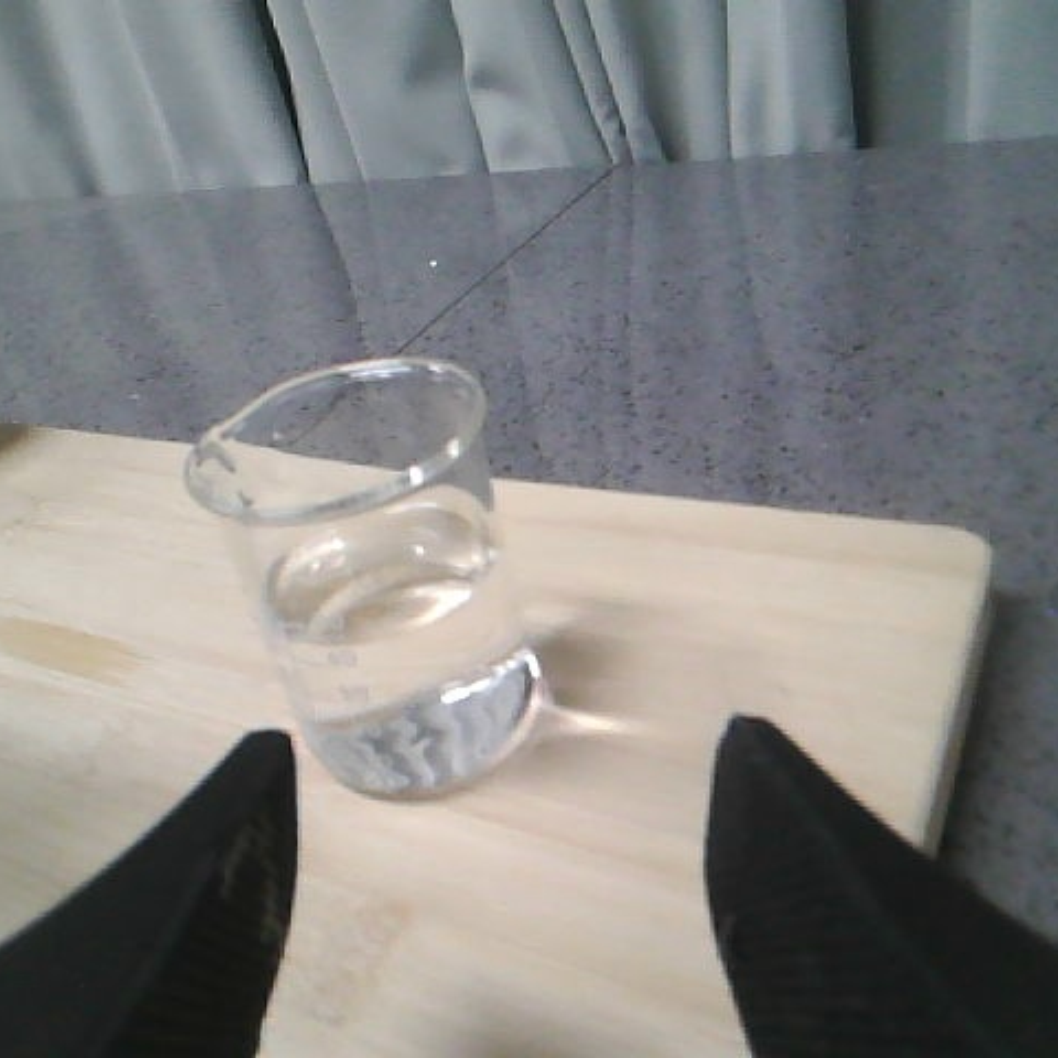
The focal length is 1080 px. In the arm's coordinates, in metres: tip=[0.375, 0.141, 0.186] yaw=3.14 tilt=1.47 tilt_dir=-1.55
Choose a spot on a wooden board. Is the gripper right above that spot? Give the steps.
Wooden board: pixel (34, 655)
Going straight down, the gripper lands: below the picture
Error right in the picture ≈ -0.115 m
Error up in the picture ≈ 0.112 m
Picture right, in the arm's axes = (cos(yaw), sin(yaw)) = (cos(3.14), sin(3.14)) = (-1.000, 0.002)
Picture up, in the arm's axes = (-sin(yaw), cos(yaw)) = (-0.002, -1.000)
Move = error right × picture right + error up × picture up = -0.115 × (-1.000, 0.002) + 0.112 × (-0.002, -1.000) = (0.115, -0.112) m
Goal = tip + move = (0.375, 0.141) + (0.115, -0.112) = (0.490, 0.029) m
Distance to move = √(0.115² + (-0.112)²) = 0.161 m
Lined up (within 0.02 m)? 0.161 ≥ 0.02, so no
